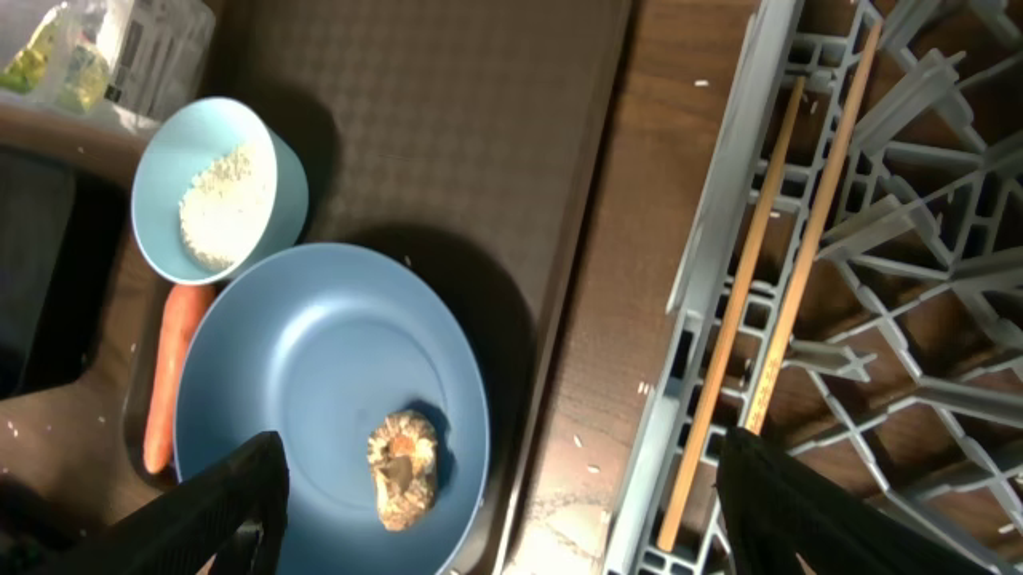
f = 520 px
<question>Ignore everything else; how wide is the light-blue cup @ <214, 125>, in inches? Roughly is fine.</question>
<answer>I'd put it at 5 inches.</answer>
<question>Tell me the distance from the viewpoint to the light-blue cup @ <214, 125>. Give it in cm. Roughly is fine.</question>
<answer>Roughly 34 centimetres.</answer>
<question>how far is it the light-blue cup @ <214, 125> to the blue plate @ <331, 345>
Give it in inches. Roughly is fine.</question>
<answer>About 7 inches apart.</answer>
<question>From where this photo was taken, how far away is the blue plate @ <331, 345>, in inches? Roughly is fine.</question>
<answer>Somewhere near 13 inches.</answer>
